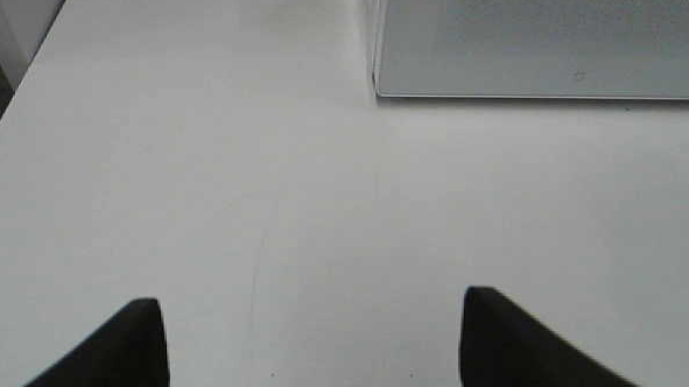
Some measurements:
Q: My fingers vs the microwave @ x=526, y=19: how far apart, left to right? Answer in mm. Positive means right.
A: +172
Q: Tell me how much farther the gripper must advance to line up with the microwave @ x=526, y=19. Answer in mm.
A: 373
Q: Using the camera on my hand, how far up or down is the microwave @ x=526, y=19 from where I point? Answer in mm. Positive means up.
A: +46
